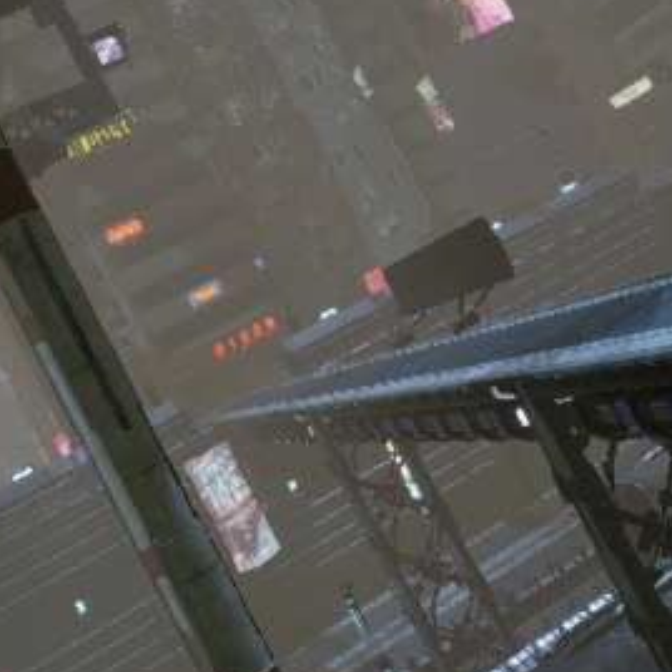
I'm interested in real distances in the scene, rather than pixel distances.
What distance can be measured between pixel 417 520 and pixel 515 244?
1695cm

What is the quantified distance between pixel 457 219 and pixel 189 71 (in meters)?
23.1

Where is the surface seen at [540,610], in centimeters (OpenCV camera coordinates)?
(785, 1099, 3352)

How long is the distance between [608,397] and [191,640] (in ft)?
58.5

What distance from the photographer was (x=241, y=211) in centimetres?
5601

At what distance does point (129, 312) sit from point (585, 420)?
4164 centimetres

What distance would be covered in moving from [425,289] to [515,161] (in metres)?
35.6

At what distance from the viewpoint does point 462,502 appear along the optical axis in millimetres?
44877

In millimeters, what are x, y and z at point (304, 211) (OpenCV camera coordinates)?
(-2661, -9020, 59070)

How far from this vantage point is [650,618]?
1617cm

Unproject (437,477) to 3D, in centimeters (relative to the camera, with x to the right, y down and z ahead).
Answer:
(511, 765, 4436)

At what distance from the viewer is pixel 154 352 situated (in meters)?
52.5

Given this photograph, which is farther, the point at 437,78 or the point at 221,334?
the point at 437,78

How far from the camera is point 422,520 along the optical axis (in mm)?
43977

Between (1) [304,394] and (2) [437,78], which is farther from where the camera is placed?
(2) [437,78]

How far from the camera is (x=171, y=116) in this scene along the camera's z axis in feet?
170

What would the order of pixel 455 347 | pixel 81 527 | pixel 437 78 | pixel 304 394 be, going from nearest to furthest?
pixel 455 347 → pixel 304 394 → pixel 81 527 → pixel 437 78

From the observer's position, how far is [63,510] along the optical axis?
3750 centimetres

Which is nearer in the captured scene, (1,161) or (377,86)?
(1,161)

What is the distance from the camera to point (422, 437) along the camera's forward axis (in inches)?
838

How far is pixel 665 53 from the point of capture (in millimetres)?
78996

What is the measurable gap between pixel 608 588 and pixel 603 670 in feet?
31.8

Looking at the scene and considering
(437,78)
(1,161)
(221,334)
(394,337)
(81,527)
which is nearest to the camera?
(1,161)
